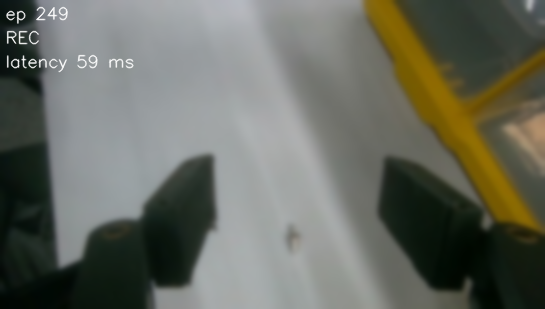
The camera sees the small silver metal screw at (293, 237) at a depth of seven inches.
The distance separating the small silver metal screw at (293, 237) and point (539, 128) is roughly six inches.
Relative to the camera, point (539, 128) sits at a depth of six inches.
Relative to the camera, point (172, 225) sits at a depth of three inches.
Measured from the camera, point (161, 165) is eight inches away.
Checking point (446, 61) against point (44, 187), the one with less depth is point (446, 61).
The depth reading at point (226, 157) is eight inches.
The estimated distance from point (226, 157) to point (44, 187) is ten inches.
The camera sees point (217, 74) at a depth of nine inches.
